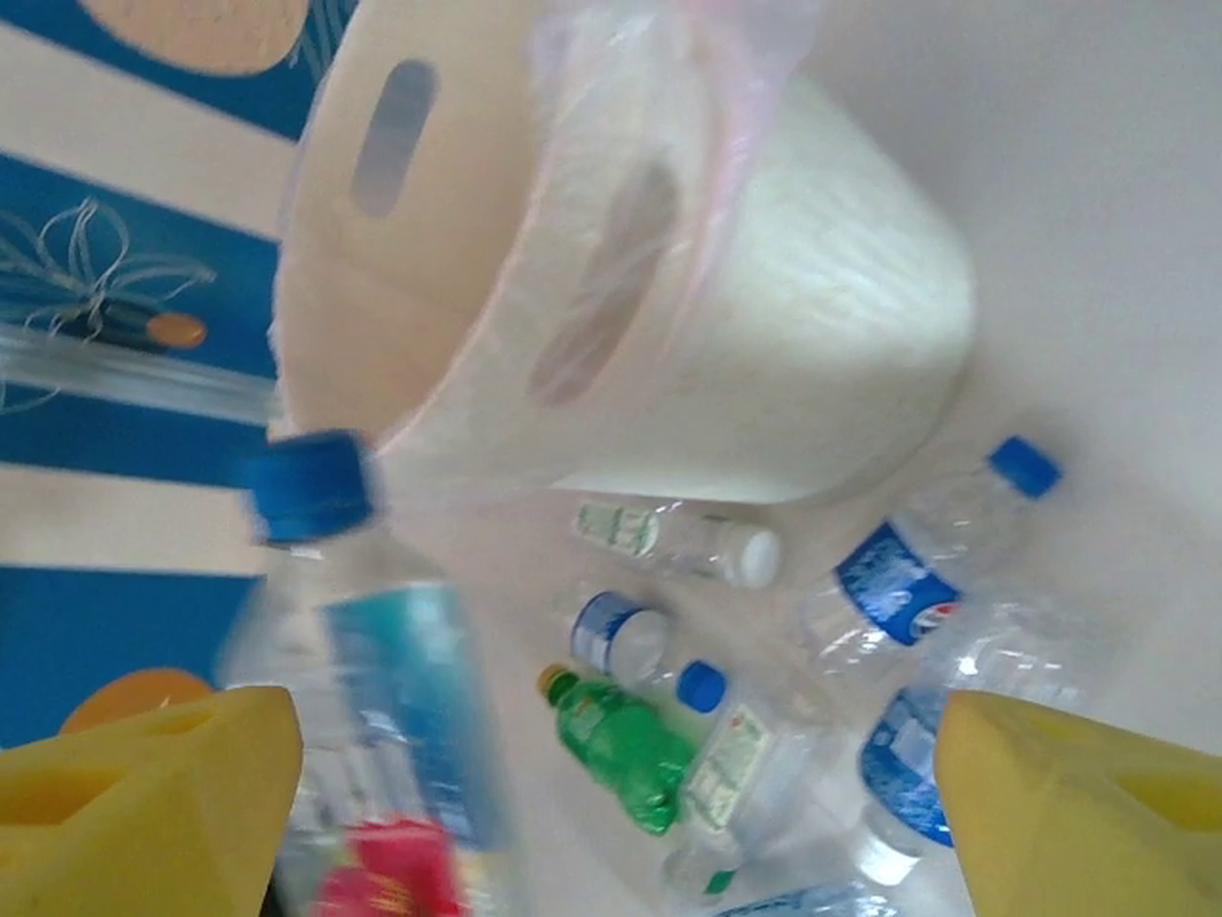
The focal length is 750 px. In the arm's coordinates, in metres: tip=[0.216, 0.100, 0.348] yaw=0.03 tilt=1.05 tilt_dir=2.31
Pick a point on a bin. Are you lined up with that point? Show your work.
Bin: pixel (764, 308)
Where the gripper would land if lowered vertically: right of the image
Gap right in the image ≈ -0.087 m
Gap up in the image ≈ 0.138 m
Image right, in the arm's axes = (cos(yaw), sin(yaw)) = (cos(0.03), sin(0.03)) = (1.000, 0.030)
Image up, in the arm's axes = (-sin(yaw), cos(yaw)) = (-0.030, 1.000)
Move = gap right × image right + gap up × image up = -0.087 × (1.000, 0.030) + 0.138 × (-0.030, 1.000) = (-0.091, 0.135) m
New position = tip + move = (0.216, 0.100) + (-0.091, 0.135) = (0.125, 0.235) m
Length of the move = √((-0.091)² + 0.135²) = 0.163 m
Lined up (within 0.02 m)? 0.163 ≥ 0.02, so no
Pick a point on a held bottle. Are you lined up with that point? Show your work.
Held bottle: pixel (373, 652)
Where the gripper would land if lowered vertically: right of the image
Gap right in the image ≈ -0.095 m
Gap up in the image ≈ 0.009 m
Image right, in the arm's axes = (cos(yaw), sin(yaw)) = (cos(0.03), sin(0.03)) = (1.000, 0.030)
Image up, in the arm's axes = (-sin(yaw), cos(yaw)) = (-0.030, 1.000)
Move = gap right × image right + gap up × image up = -0.095 × (1.000, 0.030) + 0.009 × (-0.030, 1.000) = (-0.095, 0.006) m
New position = tip + move = (0.216, 0.100) + (-0.095, 0.006) = (0.121, 0.106) m
Length of the move = √((-0.095)² + 0.006²) = 0.095 m
Lined up (within 0.02 m)? 0.095 ≥ 0.02, so no
